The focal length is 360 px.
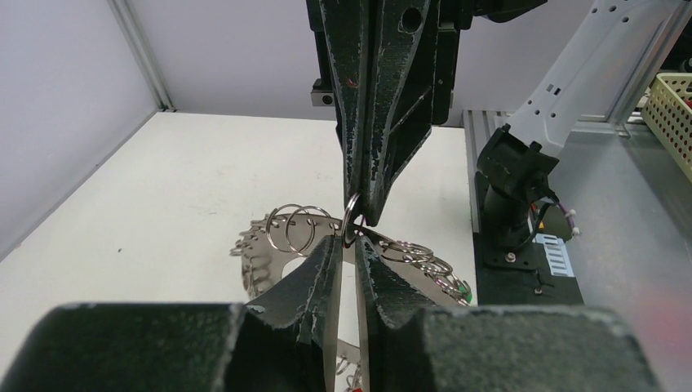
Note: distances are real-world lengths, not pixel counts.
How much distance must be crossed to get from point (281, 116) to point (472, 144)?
0.445m

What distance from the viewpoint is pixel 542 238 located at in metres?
0.513

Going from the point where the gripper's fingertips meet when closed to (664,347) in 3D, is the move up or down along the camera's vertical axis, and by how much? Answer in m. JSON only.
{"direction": "down", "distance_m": 0.149}

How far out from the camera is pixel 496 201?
0.493 metres

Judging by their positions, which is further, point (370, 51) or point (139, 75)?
point (139, 75)

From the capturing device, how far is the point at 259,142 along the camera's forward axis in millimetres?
702

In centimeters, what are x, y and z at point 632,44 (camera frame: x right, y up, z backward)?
(28.9, 15.9, -35.9)

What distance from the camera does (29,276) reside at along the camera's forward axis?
498 millimetres

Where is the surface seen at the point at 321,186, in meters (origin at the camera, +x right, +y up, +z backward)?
(-0.051, 0.022, -0.604)

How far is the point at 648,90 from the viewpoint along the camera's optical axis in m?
0.669

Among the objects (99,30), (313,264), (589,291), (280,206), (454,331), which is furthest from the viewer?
(99,30)

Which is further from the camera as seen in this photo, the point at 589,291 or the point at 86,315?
the point at 589,291

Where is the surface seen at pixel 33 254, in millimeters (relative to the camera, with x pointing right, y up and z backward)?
(-478, -83, -527)

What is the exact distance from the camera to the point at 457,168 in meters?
0.627

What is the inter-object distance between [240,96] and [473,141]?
1.768 ft

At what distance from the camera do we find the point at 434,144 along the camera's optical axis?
67.8cm

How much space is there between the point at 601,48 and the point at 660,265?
0.309 meters

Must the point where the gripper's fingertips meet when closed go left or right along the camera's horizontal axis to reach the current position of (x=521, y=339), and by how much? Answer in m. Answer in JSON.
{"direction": "right", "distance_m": 0.017}

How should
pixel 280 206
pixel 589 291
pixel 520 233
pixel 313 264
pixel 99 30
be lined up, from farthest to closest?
1. pixel 99 30
2. pixel 280 206
3. pixel 520 233
4. pixel 589 291
5. pixel 313 264

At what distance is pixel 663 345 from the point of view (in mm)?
397

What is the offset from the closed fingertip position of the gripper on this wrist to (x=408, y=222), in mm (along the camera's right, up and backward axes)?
(89, -17, -394)

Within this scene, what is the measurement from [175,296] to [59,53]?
1.607ft

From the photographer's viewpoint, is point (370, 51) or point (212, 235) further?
point (212, 235)

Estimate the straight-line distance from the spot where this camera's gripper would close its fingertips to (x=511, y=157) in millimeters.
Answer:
360

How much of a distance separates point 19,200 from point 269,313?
70.6 centimetres

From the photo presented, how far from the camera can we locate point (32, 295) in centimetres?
47.6

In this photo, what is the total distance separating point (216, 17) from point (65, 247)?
505mm
